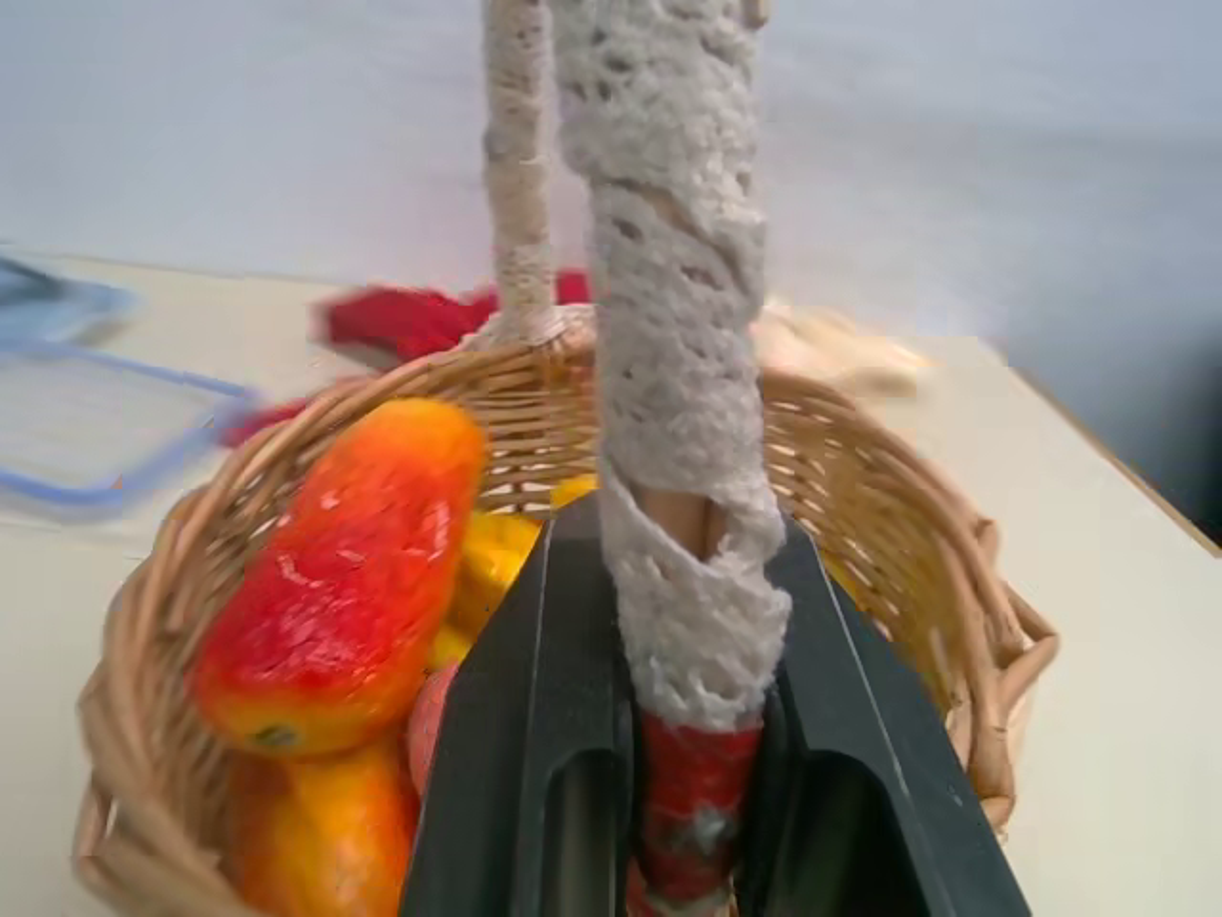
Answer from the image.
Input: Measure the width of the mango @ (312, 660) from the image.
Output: 48 mm
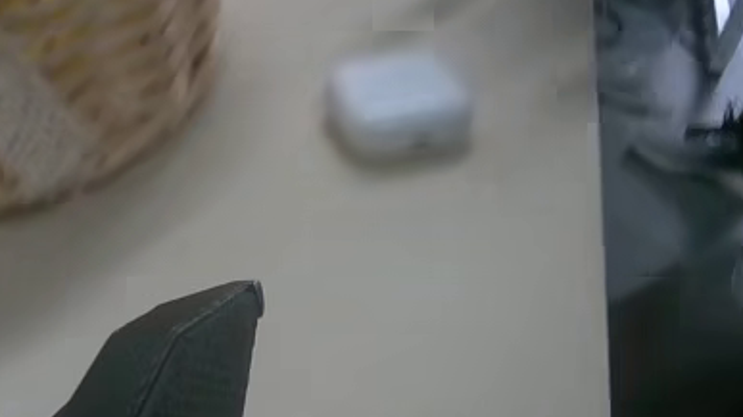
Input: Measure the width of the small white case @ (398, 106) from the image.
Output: 55 mm
